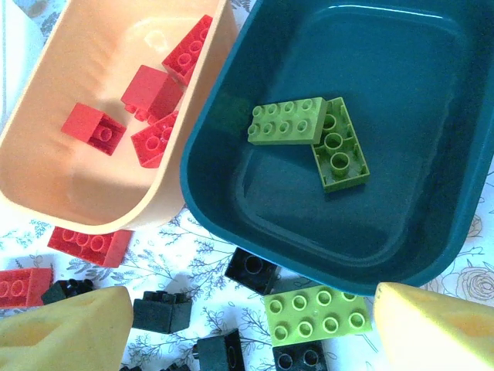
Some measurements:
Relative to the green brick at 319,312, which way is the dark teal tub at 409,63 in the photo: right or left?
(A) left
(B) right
B

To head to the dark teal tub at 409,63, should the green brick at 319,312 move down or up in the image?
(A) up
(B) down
A

